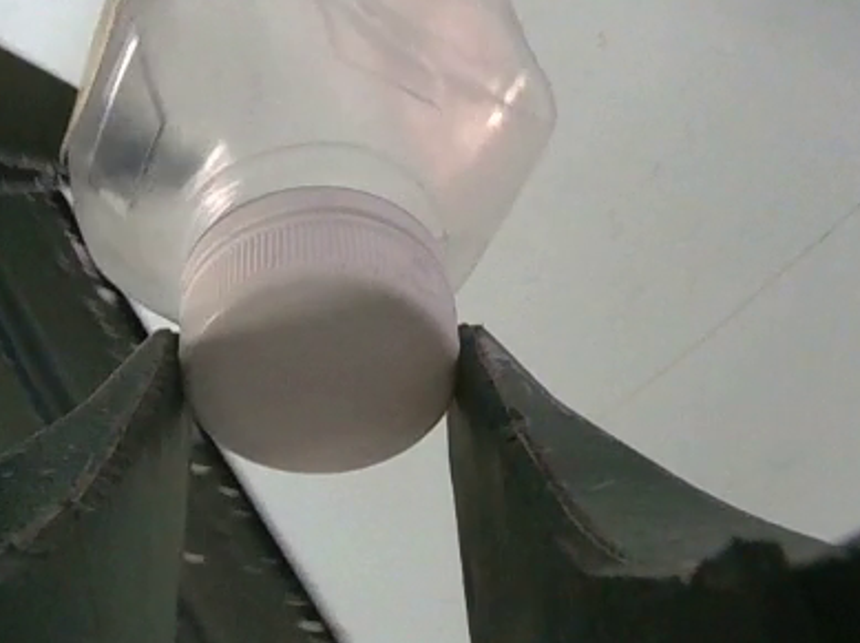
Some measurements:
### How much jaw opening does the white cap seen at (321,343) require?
1.4 inches.

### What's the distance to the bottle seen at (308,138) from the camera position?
5.7 inches.

